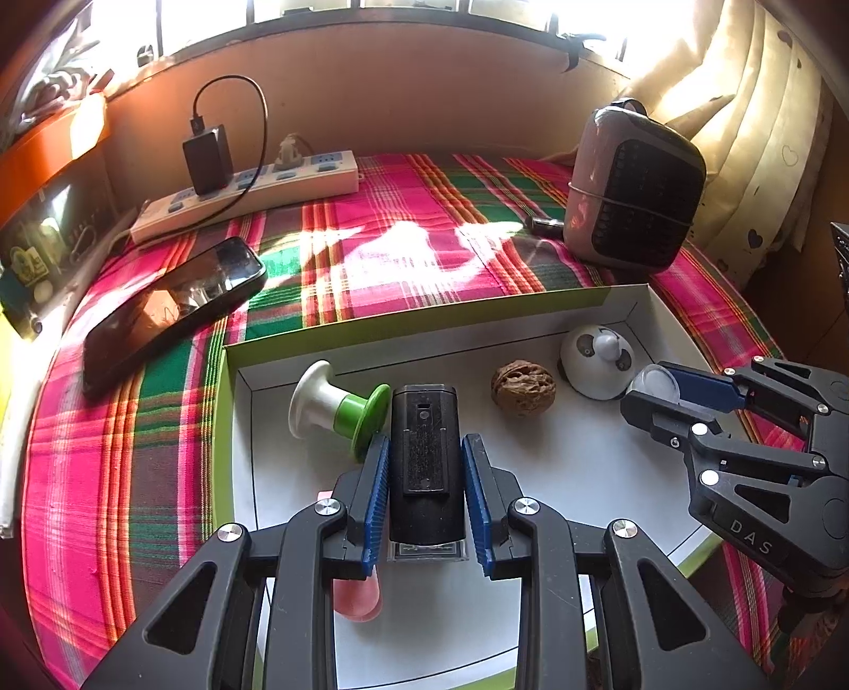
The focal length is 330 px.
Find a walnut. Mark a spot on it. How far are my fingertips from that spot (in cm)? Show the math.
Where the fingertips would meet: at (423, 446), depth ≈ 13.1 cm
Walnut: at (523, 390), depth ≈ 13.0 cm
Forward = object depth - fingertip depth = 13.0 - 13.1 = -0.1 cm
Right of the fingertips ≈ 4.1 cm
Down from the fingertips ≈ -2.2 cm
Straight-line distance = √(forward² + right² + down²) = √((-0.1)² + 4.1² + (-2.2)²) = 4.7 cm
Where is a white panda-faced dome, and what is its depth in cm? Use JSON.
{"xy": [597, 361], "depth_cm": 15.0}
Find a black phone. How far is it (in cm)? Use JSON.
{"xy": [170, 313], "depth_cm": 16.4}
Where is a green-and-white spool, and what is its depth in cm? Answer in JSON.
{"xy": [340, 406], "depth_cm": 11.1}
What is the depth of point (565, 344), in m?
0.16
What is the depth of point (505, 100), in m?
0.34
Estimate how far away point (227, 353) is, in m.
0.12
